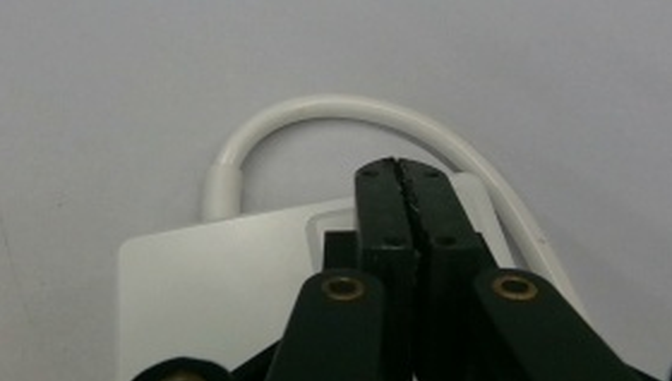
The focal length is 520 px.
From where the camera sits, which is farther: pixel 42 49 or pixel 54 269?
pixel 42 49

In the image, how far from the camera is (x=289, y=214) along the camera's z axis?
11.7 cm

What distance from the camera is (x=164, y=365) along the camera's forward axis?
0.062 metres

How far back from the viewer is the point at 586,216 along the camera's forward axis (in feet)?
0.467

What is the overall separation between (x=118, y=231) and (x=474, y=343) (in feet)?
0.349

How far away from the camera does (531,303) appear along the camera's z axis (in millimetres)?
68

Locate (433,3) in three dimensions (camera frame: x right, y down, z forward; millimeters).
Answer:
(34, -65, 178)

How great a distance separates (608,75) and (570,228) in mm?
58

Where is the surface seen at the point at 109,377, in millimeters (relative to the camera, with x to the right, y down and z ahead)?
(-54, 44, 127)

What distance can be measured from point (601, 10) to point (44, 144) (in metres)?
0.186

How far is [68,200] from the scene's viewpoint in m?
0.147

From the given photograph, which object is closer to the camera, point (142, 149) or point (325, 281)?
point (325, 281)

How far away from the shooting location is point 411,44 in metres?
0.170

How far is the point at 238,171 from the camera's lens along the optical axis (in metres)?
0.143

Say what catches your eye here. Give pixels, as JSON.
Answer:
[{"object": "white cord", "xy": [322, 109]}]

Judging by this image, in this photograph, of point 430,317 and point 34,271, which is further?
point 34,271

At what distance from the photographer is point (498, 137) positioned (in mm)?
154

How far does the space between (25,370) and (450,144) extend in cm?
12.2
